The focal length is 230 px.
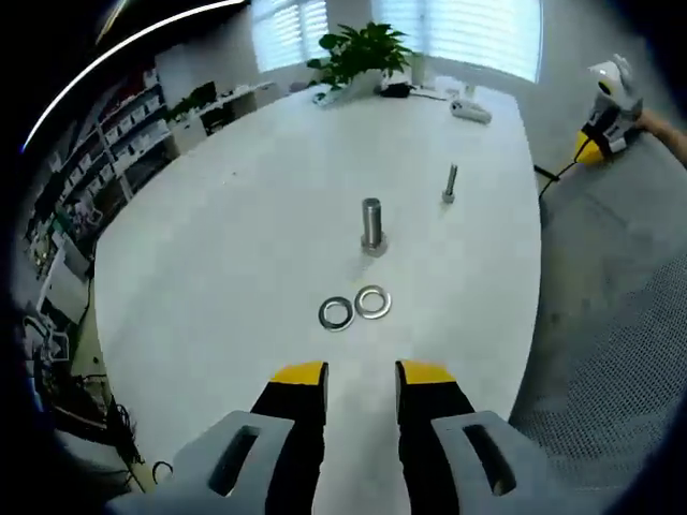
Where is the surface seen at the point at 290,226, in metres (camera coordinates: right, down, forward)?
(-0.095, -0.049, 0.312)

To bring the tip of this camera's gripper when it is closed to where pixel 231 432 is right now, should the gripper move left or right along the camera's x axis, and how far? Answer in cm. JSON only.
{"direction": "left", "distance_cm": 3.8}

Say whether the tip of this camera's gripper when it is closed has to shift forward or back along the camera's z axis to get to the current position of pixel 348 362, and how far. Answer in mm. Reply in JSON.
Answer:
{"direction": "forward", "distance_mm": 73}

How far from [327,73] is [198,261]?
801 millimetres

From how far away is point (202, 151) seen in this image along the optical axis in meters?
0.632

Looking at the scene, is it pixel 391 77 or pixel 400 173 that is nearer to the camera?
pixel 400 173

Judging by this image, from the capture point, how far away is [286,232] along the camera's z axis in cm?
30.7

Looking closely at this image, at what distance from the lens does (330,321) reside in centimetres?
22.4

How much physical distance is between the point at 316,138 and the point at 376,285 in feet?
1.440

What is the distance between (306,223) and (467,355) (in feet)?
0.854

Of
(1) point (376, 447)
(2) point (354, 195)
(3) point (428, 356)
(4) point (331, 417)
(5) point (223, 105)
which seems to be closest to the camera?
(1) point (376, 447)

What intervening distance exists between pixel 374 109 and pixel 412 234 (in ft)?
1.910

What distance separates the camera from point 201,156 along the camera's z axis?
1.970ft

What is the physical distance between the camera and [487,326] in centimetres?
20.0

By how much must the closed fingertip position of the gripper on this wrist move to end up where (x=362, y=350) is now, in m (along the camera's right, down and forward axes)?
(0.007, 0.034, 0.079)

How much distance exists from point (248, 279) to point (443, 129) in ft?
1.877

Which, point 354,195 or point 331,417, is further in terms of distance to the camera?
point 354,195

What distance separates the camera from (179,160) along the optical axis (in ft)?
2.131

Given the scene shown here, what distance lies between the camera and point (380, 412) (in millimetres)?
166

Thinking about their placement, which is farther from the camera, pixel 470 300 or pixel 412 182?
pixel 412 182

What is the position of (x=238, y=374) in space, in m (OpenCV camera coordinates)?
(-0.124, 0.119, 0.192)

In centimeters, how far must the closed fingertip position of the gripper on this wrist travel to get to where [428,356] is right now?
10.4

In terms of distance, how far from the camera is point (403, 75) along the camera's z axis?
85.8 centimetres

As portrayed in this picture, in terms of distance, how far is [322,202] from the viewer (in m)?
0.338

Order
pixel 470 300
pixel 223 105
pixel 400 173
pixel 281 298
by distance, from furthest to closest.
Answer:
1. pixel 223 105
2. pixel 400 173
3. pixel 281 298
4. pixel 470 300

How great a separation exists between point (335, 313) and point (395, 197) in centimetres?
19.6

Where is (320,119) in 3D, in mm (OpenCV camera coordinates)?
(-116, -443, 606)
